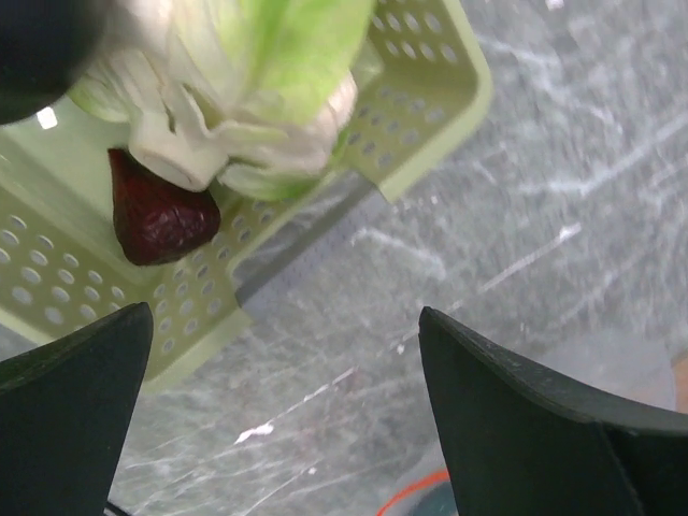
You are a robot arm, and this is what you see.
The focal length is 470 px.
Checking: how far is pixel (48, 373) from my camera right now?
I'd say 0.084 meters.
How far back from the lens is pixel (95, 404)?
Looks like 0.104 meters.
In the actual world, pixel (625, 102) is how far from pixel (95, 404)?
Estimated: 0.381 meters.
Quick one: depth of pixel (176, 256)?
0.226 meters from the camera.
Give the depth of pixel (531, 77) relative to the camera.
It's 0.306 meters away.
Distance, pixel (531, 77) to pixel (48, 373)?
That's roughly 0.314 meters.
What is the distance between the camera and pixel (168, 49)?
Roughly 0.133 meters.
